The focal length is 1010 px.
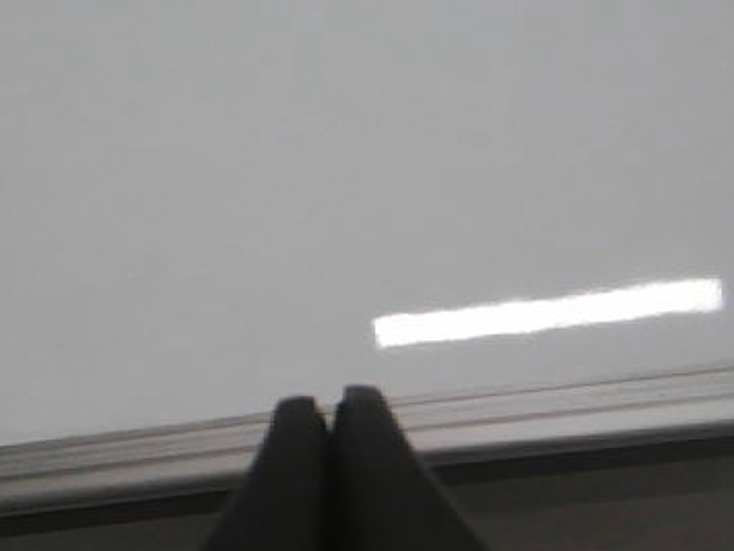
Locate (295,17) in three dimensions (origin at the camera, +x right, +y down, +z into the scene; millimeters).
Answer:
(-24, -87, 333)

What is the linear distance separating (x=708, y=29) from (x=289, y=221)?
5.76 inches

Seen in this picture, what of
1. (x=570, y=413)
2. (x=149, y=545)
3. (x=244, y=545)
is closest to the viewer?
(x=244, y=545)

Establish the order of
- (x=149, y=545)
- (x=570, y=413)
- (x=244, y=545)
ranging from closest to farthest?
(x=244, y=545) < (x=570, y=413) < (x=149, y=545)

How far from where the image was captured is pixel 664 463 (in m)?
0.325

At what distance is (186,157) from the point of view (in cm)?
33.4

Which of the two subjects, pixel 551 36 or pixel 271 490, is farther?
pixel 551 36

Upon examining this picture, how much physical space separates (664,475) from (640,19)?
14.5 cm

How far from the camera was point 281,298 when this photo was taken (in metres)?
0.328

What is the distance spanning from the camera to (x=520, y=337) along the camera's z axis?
0.320 m

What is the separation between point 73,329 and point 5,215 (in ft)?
0.151

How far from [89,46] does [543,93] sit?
0.506ft

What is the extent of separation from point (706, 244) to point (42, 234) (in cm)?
21.5

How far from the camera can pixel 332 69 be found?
331mm

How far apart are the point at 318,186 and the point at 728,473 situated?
160 millimetres

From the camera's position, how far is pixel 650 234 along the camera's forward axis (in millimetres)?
318

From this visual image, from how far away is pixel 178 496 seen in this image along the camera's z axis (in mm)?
326

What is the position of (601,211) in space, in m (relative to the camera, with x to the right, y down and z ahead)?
(0.074, -0.020, 0.320)

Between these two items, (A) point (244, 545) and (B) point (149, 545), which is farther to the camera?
(B) point (149, 545)

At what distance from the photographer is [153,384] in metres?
0.331

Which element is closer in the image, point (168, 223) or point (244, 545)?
point (244, 545)

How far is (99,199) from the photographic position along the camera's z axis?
1.103ft

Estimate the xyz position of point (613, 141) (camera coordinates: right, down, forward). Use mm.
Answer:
(78, -43, 321)
